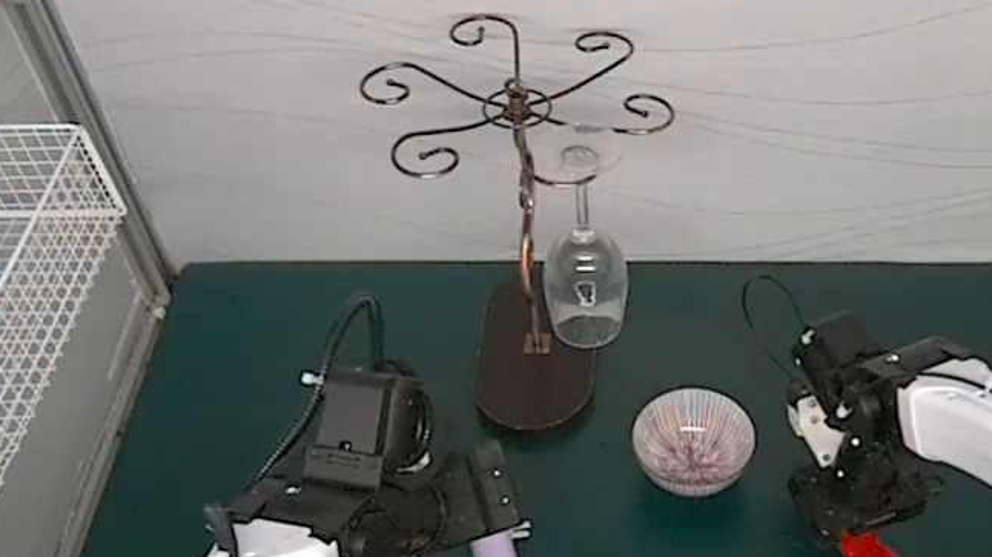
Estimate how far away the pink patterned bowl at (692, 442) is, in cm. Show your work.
Opposite edges: (628, 442), (757, 442)
Physical span ≈ 12.1 cm
Span in the image = 757 - 628 = 129 px
Focal length ≈ 1120 px
Distance from the camera = focal length · physical span / span in the image = 1120 · 12.1 / 129 = 105.1 cm
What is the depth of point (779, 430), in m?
1.024
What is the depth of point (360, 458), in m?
0.695
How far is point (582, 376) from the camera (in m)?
1.129
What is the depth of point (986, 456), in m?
0.697
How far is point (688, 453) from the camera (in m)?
1.069
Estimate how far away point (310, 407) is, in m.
0.708
